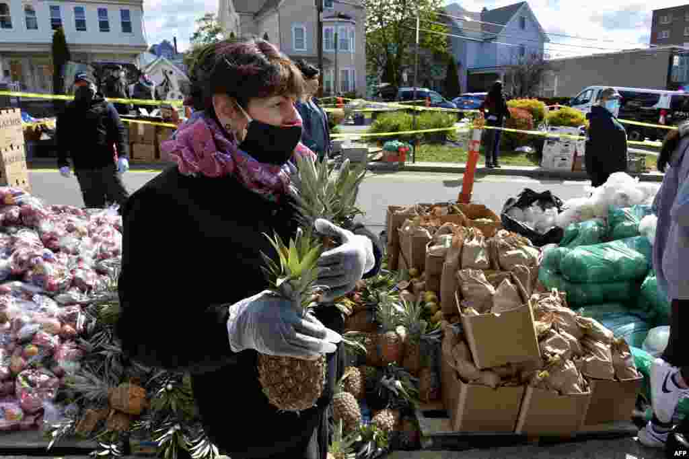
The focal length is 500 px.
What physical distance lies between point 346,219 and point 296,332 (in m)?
0.55

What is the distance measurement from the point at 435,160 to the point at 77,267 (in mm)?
10701

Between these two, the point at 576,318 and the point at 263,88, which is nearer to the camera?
the point at 263,88

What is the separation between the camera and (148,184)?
144cm

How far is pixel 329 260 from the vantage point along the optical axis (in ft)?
4.63

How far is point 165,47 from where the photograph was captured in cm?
3688

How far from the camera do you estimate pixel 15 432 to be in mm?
3170

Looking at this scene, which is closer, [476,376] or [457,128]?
[476,376]

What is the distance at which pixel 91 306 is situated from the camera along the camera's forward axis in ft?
12.2

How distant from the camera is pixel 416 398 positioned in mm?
3344

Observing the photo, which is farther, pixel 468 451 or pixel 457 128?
pixel 457 128

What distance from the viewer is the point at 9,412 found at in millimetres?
3133

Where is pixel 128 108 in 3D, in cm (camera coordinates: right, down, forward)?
(-678, -378, 1566)

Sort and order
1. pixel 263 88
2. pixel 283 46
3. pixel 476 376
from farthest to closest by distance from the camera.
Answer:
pixel 283 46
pixel 476 376
pixel 263 88

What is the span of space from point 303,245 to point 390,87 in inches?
1763

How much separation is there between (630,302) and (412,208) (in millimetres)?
2007

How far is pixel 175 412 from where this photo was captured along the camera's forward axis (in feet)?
9.90

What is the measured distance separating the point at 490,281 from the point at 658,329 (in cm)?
134

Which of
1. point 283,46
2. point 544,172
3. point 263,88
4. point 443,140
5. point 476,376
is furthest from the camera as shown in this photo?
point 283,46

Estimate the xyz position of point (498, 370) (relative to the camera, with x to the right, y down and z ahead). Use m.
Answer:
(0.90, 0.82, 2.92)

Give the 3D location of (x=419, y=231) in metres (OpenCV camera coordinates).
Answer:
(0.62, 0.01, 4.11)

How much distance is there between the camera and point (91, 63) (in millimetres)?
24047

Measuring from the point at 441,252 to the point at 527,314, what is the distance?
102 centimetres
